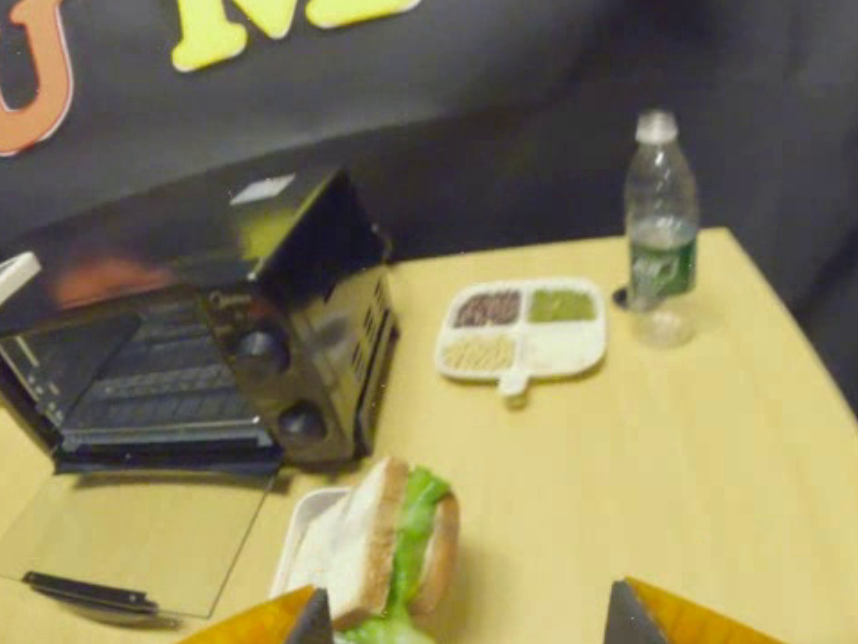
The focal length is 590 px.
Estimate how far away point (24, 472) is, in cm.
54.1
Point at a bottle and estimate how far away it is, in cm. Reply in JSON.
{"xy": [657, 191], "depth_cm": 40.9}
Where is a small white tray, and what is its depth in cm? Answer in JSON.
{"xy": [553, 344], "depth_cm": 51.5}
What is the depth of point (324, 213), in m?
0.441
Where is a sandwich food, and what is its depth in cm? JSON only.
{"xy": [385, 538], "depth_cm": 25.4}
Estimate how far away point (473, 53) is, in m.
0.611
